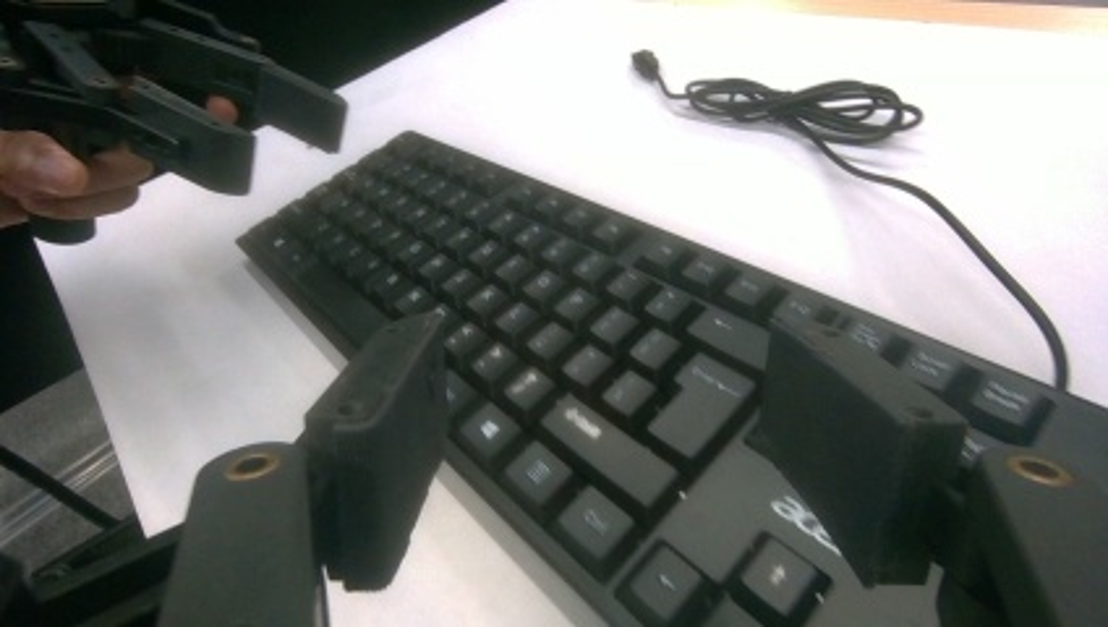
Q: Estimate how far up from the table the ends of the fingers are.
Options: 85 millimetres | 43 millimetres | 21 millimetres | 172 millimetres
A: 85 millimetres
